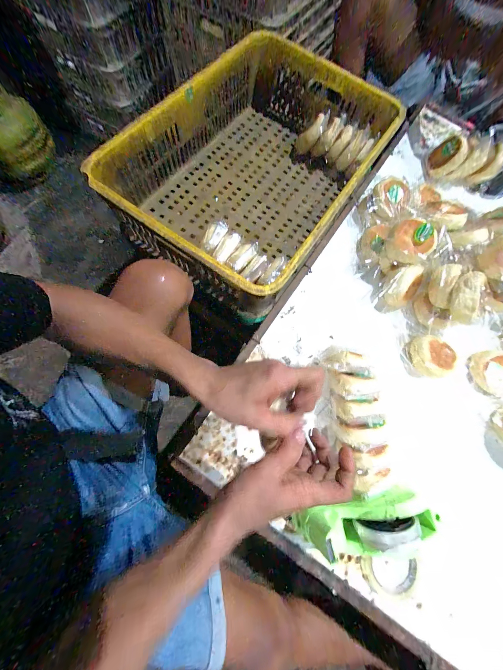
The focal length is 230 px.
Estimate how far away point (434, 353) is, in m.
0.460
